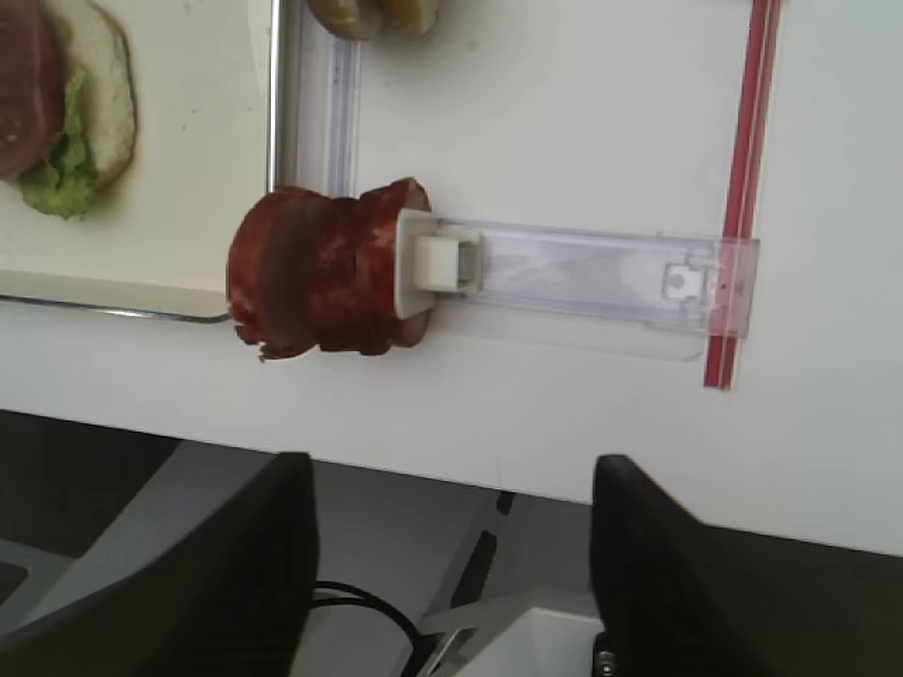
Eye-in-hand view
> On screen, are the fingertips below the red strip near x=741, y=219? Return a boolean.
True.
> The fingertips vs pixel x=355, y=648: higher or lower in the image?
The fingertips are higher in the image.
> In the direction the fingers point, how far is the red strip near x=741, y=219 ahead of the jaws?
About 0.163 metres along the axis.
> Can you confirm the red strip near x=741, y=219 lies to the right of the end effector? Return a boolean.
True
